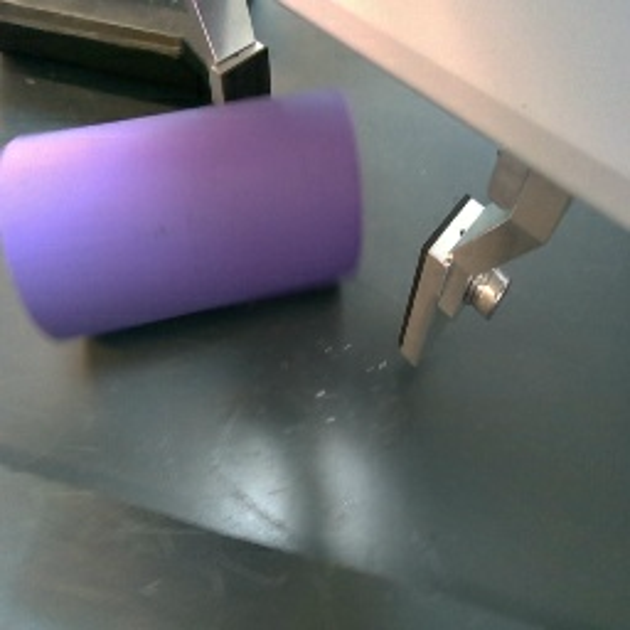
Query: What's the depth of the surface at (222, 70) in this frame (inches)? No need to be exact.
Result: 6 in
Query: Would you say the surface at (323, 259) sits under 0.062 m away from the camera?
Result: no
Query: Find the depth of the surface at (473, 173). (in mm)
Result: 177 mm
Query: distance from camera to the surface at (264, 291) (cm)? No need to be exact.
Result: 13 cm
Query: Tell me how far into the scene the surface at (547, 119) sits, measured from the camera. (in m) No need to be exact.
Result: 0.06 m
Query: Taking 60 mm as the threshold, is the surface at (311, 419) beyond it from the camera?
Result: yes
